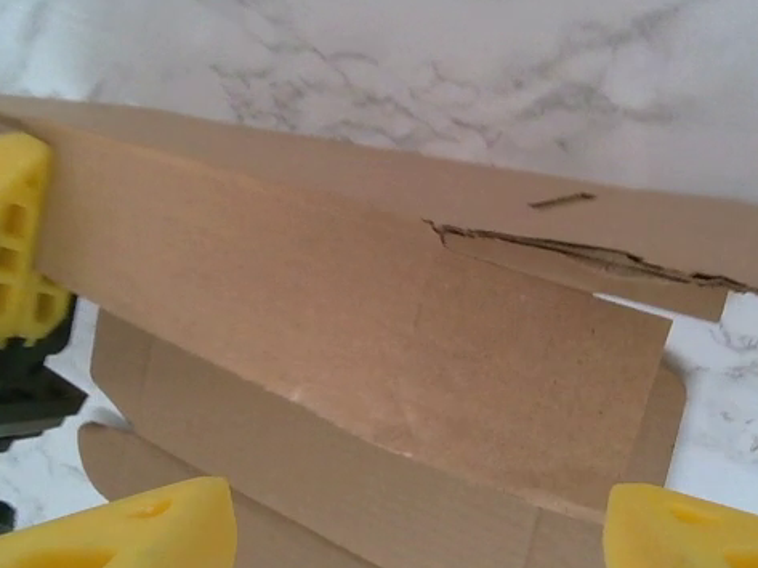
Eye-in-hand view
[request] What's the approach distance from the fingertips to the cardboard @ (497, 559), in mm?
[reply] 141 mm forward.
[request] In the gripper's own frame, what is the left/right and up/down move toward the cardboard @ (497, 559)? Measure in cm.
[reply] 3.6 cm right, then 17.4 cm down.
